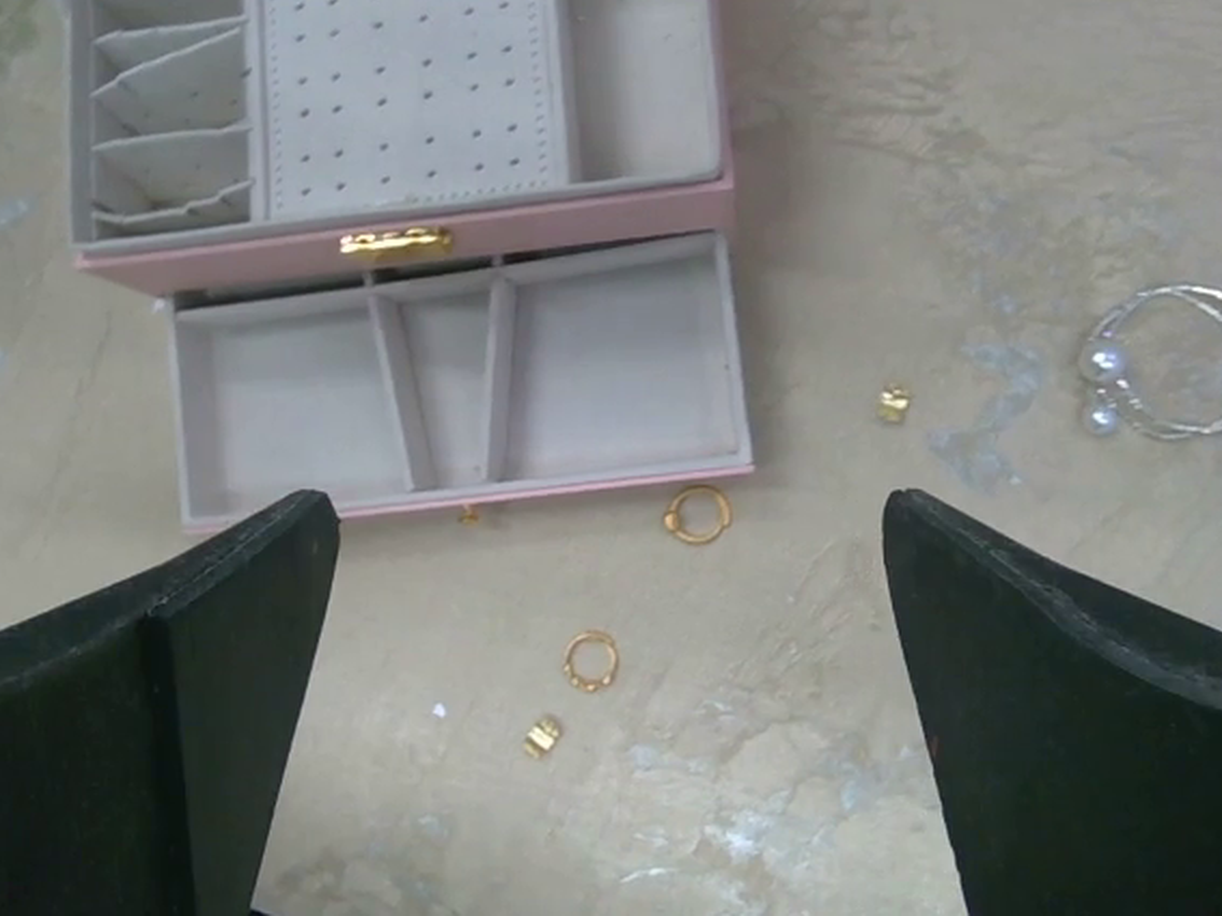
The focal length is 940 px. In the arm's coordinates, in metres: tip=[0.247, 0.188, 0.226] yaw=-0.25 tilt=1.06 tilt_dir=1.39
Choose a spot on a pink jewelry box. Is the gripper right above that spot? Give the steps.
Pink jewelry box: at (399, 95)
Where the gripper would land: (685, 539)
Error right in the picture ≈ -0.090 m
Error up in the picture ≈ 0.148 m
Picture right, in the arm's axes = (cos(yaw), sin(yaw)) = (cos(-0.25), sin(-0.25)) = (0.969, -0.247)
Picture up, in the arm's axes = (-sin(yaw), cos(yaw)) = (0.247, 0.969)
Move = error right * picture right + error up * picture up = -0.090 * (0.969, -0.247) + 0.148 * (0.247, 0.969) = (-0.051, 0.166) m
New position = tip + move = (0.247, 0.188) + (-0.051, 0.166) = (0.196, 0.354) m
Length of the move = sqrt((-0.051)^2 + 0.166^2) = 0.174 m
Lined up (within 0.02 m)? 0.174 >= 0.02, so no
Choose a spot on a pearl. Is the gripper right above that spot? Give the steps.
Pearl: at (1104, 356)
Where the gripper would land: (685, 539)
Error right in the picture ≈ 0.156 m
Error up in the picture ≈ 0.066 m
Picture right, in the arm's axes = (cos(yaw), sin(yaw)) = (cos(-0.25), sin(-0.25)) = (0.969, -0.247)
Picture up, in the arm's axes = (-sin(yaw), cos(yaw)) = (0.247, 0.969)
Move = error right * picture right + error up * picture up = 0.156 * (0.969, -0.247) + 0.066 * (0.247, 0.969) = (0.167, 0.025) m
New position = tip + move = (0.247, 0.188) + (0.167, 0.025) = (0.414, 0.213) m
Length of the move = sqrt(0.167^2 + 0.025^2) = 0.169 m
Lined up (within 0.02 m)? 0.169 >= 0.02, so no
